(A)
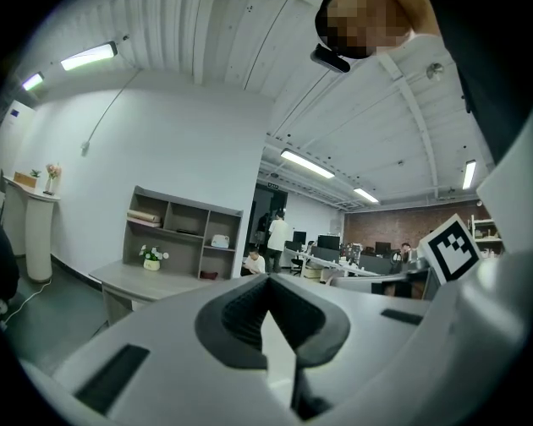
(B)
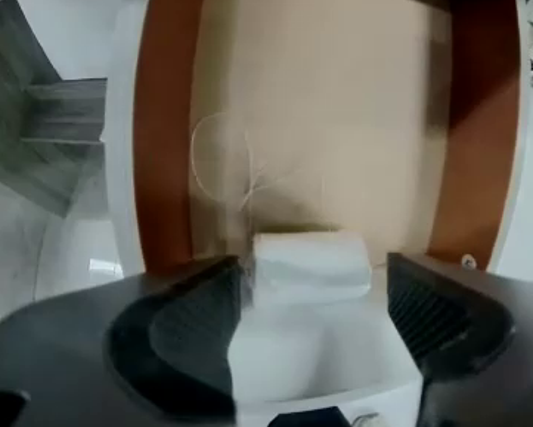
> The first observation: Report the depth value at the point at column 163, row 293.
20.7 inches
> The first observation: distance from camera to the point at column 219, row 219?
40.8 inches
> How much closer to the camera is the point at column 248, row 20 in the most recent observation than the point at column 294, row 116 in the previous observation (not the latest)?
59.3 inches
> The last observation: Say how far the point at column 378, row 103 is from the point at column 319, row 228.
3.5 inches
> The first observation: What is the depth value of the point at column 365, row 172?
100.2 inches
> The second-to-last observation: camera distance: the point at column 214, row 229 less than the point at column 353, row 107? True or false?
true
